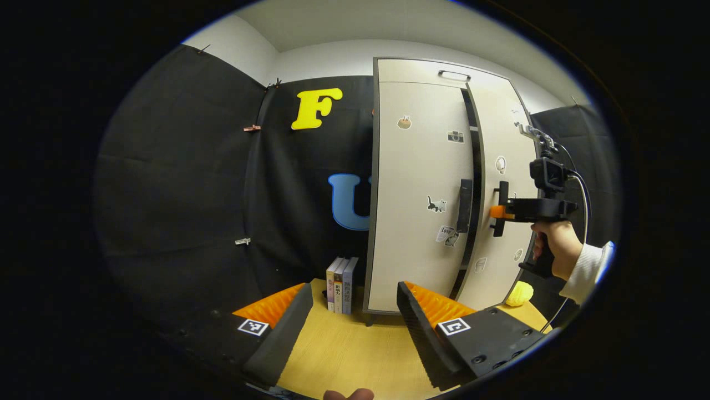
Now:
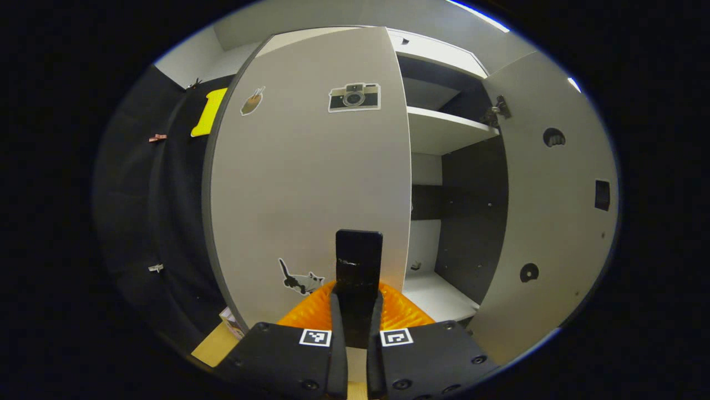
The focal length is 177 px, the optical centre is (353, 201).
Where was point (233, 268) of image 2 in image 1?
[393, 208]
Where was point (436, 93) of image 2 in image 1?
hidden
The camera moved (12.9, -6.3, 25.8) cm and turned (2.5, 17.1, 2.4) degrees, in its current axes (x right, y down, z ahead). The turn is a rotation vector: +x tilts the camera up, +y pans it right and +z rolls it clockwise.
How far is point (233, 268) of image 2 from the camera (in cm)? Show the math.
Match in image 1: (393, 208)
Lens distortion: too large to triangulate
Estimated depth ≈ 18.2 cm
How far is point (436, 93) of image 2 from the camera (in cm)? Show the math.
Match in image 1: hidden, so can't triangulate
Estimated depth ≈ 35.6 cm
